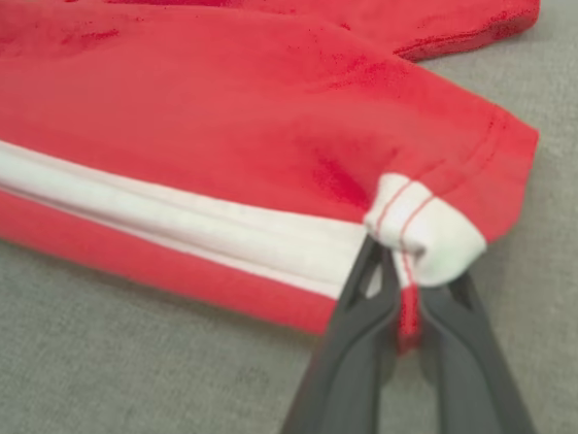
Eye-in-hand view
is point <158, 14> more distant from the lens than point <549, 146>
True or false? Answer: True
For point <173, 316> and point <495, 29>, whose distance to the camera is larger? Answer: Point <495, 29>
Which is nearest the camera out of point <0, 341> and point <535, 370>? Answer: Point <535, 370>
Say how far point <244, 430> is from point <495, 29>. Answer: 20 centimeters
